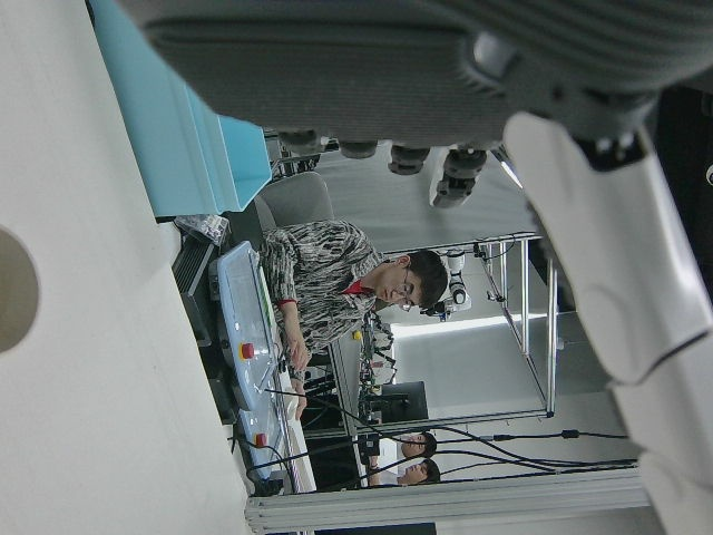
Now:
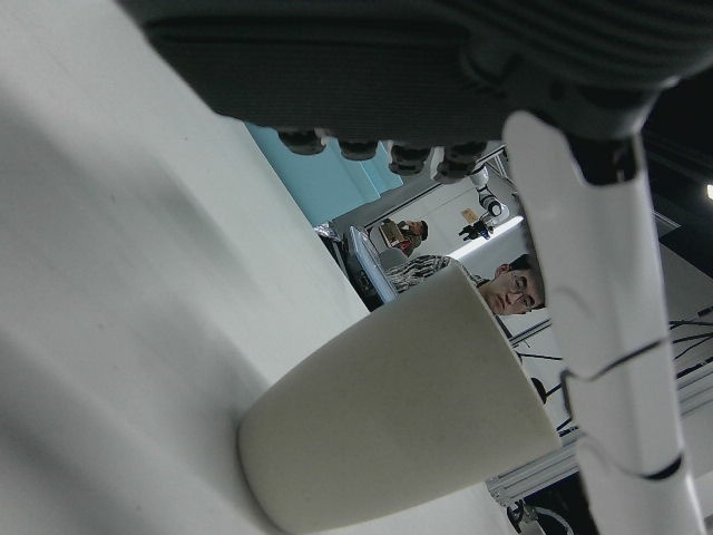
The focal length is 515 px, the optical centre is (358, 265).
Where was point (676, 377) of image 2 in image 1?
[450, 482]
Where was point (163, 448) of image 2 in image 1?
out of view
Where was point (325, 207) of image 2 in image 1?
[171, 202]
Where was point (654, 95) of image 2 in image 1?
on the gripper
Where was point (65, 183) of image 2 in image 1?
out of view
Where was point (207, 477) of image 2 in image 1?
out of view
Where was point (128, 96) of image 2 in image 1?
out of view
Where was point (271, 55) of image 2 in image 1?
on the gripper
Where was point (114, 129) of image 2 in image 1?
out of view
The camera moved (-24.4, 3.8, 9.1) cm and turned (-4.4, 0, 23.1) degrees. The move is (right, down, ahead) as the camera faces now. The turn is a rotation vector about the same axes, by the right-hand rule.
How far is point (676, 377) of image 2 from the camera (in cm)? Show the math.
In image 1: (450, 482)
Lens distortion: small
Without the rotation = (450, 482) rotated by (4.4, 0, -23.1) degrees = (516, 386)
Shift in x = 516 - 676 = -160 px
Pixels from centre = 516 - 358 = 158 px
Depth = (focal length * move right - pixels from centre * move ahead) / shift = (515 * (-24.4) - 158 * 9.1) / (-160) = (-12566 - 1437.8) / (-160) = -14003.8 / (-160) = 87.5 cm
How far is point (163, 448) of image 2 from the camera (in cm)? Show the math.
In image 1: out of view, so can't triangulate
Depth: about 16.0 cm
